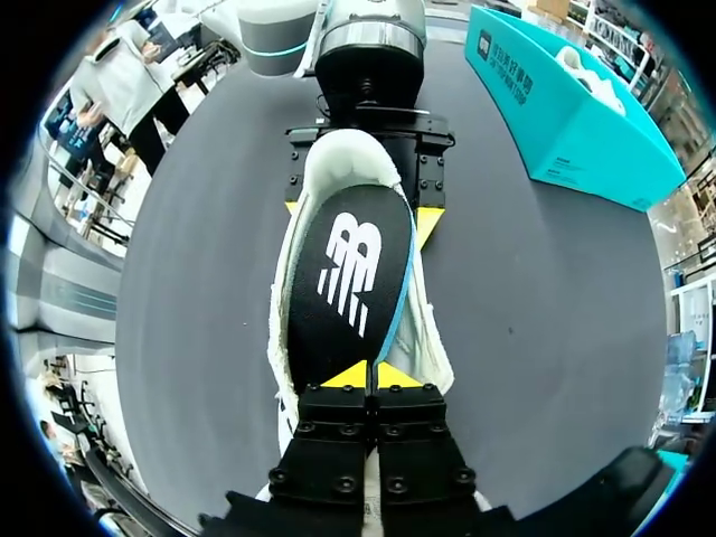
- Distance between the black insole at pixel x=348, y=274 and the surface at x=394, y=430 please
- roughly 7.3 centimetres
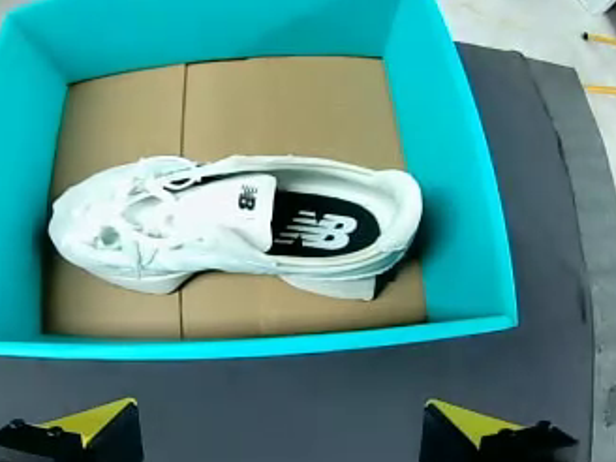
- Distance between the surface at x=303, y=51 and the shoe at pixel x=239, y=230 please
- roughly 23.9 centimetres
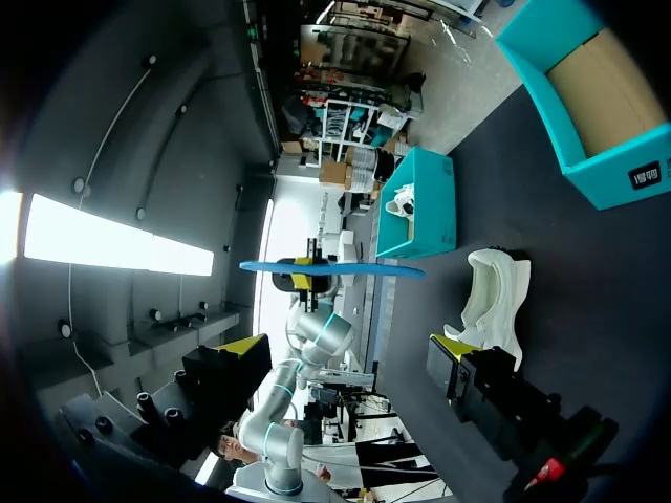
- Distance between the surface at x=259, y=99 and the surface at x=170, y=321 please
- roughly 405.7 centimetres
